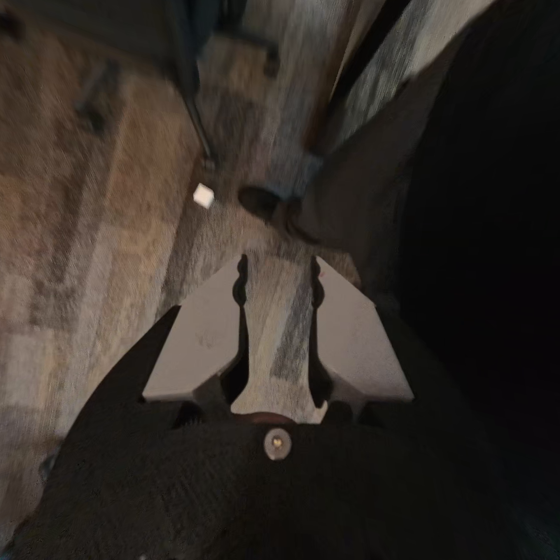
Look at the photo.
Input: distance from camera to the point at (528, 402)?
Output: Approximately 96 mm.
Input: Tell me how far into the scene the point at (405, 184) sits, measured from the camera.
Output: Approximately 175 mm.
Input: Between the point at (465, 227) and the point at (268, 85), how far is it?
Output: Approximately 979 mm.
Input: What distance separates the point at (257, 19) from the point at (556, 321)?
Output: Approximately 1151 mm.
Input: Say whether the point at (465, 227) sits closer to the lens than the point at (257, 19) does.
Output: Yes.
Input: Give me the depth of the point at (268, 85).
Output: Approximately 828 mm.
Input: Which of these two is further from the camera: the point at (556, 321), the point at (357, 385)?
Output: The point at (556, 321).
